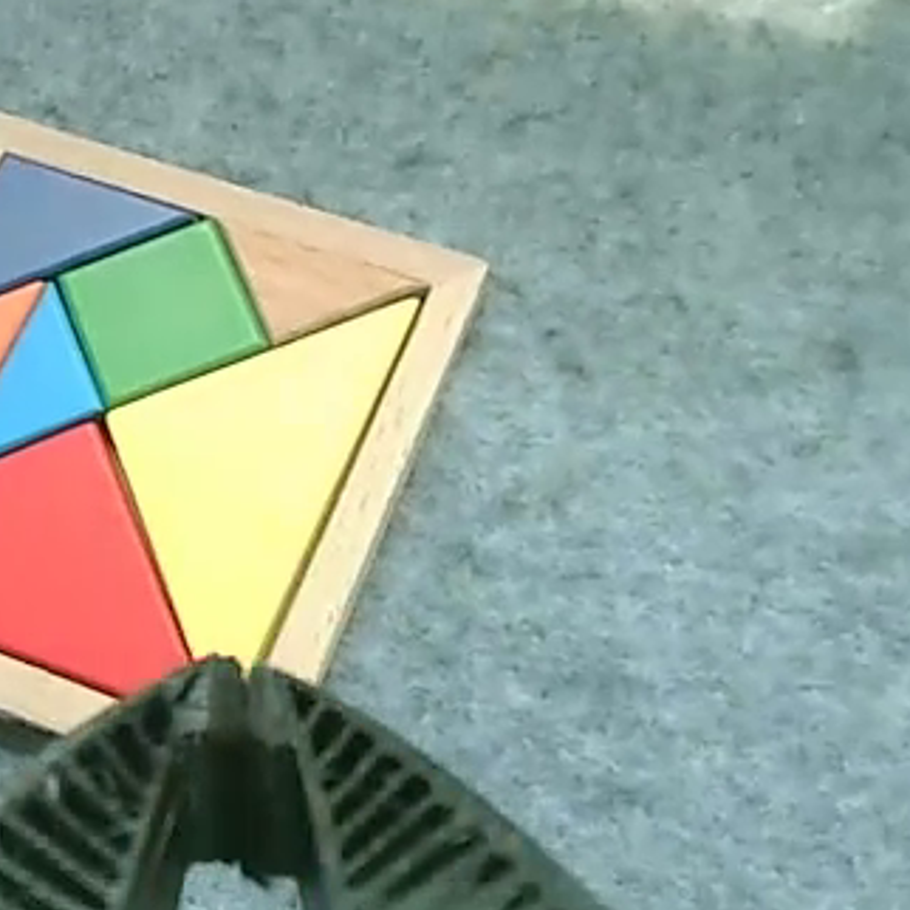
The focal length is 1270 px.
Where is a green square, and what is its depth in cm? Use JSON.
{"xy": [156, 309], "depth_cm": 26.5}
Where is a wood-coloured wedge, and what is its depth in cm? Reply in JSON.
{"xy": [326, 278], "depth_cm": 26.7}
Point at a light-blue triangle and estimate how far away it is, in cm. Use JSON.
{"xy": [46, 385], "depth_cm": 26.1}
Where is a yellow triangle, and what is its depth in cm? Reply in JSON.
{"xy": [255, 467], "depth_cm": 25.0}
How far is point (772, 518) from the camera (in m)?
0.248
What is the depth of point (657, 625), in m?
0.241
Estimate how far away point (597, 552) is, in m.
0.247
